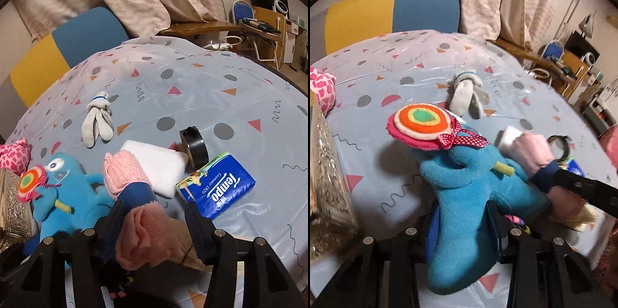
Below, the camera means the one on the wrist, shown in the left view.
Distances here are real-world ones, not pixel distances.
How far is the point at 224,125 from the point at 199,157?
97 mm

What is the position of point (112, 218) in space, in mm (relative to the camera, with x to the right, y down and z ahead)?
(-27, 41, 84)

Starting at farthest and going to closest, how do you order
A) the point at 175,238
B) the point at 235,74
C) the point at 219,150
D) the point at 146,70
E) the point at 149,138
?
1. the point at 146,70
2. the point at 235,74
3. the point at 149,138
4. the point at 219,150
5. the point at 175,238

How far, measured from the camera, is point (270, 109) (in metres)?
0.192

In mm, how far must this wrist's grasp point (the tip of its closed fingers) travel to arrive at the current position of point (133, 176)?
36

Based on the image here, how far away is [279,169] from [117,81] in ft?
1.314

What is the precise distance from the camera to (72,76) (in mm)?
495

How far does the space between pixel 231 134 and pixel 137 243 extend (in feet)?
0.610

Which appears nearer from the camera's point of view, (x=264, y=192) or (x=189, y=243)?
(x=189, y=243)

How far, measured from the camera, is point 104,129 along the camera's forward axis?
24.7cm

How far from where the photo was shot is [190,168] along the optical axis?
17.8 cm

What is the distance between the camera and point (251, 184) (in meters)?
0.123

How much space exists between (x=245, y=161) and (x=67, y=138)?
351 millimetres

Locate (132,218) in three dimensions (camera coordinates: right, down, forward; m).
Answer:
(-0.015, 0.045, 0.094)

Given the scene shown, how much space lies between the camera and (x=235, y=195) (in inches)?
4.83

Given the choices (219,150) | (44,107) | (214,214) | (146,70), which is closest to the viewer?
(214,214)

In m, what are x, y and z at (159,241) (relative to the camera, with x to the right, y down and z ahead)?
(0.004, 0.059, 0.086)

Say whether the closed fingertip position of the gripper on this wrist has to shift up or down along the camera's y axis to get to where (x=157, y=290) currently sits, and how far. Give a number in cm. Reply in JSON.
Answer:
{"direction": "down", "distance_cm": 10.3}

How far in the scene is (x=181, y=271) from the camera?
4.51 inches

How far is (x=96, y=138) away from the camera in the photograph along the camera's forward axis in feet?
0.860

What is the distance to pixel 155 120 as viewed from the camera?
9.64 inches

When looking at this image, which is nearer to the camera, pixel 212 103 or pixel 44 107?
pixel 212 103

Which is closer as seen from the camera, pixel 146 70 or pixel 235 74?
pixel 235 74

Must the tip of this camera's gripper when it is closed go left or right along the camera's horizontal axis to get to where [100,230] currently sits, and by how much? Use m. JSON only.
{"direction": "left", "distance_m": 0.033}

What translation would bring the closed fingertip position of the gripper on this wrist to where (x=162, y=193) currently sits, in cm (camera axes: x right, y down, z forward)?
(0.8, -0.1, 3.6)

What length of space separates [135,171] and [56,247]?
0.103 meters

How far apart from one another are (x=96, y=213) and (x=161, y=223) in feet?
0.279
